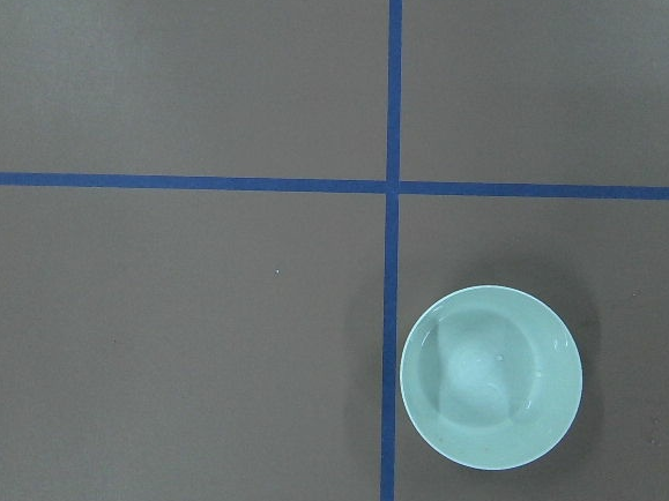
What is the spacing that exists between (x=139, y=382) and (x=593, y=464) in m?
0.34

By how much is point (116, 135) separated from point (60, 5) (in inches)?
4.69

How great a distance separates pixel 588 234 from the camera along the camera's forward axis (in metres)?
0.41

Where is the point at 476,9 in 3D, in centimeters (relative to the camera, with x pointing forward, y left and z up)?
(42.4, -11.3, 19.1)

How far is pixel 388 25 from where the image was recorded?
42.5 cm

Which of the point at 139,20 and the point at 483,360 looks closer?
the point at 483,360

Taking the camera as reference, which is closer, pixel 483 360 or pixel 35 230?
pixel 483 360

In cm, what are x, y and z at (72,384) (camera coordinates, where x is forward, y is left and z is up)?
(41.0, 19.9, -10.2)

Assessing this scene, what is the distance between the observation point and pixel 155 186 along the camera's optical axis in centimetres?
42.0

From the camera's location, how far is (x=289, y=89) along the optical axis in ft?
1.39

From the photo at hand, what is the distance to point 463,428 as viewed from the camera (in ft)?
1.28

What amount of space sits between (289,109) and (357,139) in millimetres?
59

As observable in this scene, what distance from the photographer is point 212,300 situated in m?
0.41

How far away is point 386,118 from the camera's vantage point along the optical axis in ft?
1.37

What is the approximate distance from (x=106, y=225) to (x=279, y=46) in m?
0.19

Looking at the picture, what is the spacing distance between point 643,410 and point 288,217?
0.993 feet

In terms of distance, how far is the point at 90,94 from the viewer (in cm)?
42.9

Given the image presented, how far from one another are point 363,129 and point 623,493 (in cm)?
33.4

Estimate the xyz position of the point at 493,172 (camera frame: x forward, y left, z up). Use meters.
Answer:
(0.412, -0.123, 0.060)

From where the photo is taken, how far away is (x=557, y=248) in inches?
15.96
